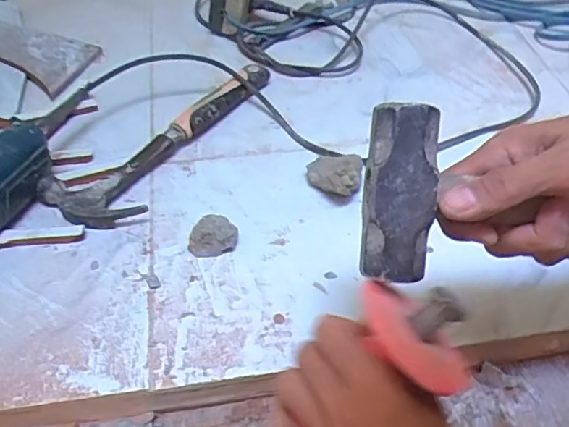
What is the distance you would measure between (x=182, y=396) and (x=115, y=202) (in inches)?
7.79

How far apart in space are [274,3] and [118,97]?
0.853ft

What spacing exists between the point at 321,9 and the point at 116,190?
41.3 centimetres

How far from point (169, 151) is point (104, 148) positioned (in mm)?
69

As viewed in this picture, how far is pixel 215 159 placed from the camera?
1.906 ft

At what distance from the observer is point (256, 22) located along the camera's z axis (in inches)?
29.00

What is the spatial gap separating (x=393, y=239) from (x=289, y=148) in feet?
0.987

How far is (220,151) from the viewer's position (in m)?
0.590

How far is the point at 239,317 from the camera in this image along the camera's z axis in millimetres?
454

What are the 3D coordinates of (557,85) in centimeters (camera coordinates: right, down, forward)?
(33.0, -15.5, 66.9)

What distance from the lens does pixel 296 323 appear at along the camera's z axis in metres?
0.452

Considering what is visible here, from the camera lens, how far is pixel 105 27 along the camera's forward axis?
73.7 cm

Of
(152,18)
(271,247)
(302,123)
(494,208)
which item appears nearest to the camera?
(494,208)

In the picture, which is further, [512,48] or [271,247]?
[512,48]

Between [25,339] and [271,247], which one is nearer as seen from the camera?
[25,339]

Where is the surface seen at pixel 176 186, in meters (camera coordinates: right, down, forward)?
(-0.108, -0.027, 0.551)

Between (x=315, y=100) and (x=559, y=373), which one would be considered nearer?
(x=559, y=373)

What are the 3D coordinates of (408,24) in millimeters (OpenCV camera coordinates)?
(175, -265, 779)

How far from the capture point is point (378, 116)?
1.021 ft

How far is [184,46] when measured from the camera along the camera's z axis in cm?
72.6

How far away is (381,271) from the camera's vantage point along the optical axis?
1.034ft

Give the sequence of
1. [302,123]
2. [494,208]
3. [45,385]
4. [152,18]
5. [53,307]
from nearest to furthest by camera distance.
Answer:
[494,208]
[45,385]
[53,307]
[302,123]
[152,18]

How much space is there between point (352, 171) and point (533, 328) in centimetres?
20.5
